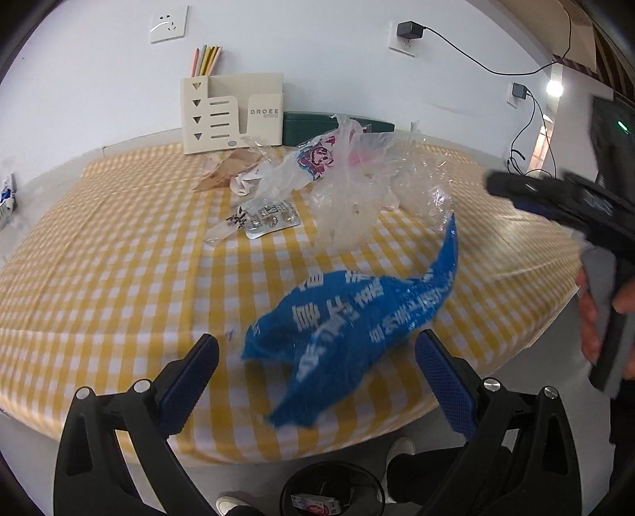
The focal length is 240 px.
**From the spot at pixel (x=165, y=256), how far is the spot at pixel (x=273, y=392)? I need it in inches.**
My estimate is 6.0 in.

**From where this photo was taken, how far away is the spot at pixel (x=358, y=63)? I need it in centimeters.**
About 45.6 cm.

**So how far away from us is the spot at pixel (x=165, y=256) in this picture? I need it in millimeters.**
Close to 188 mm.

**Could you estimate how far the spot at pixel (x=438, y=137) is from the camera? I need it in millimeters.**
Close to 650 mm.

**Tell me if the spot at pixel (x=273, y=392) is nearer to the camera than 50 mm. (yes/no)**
no

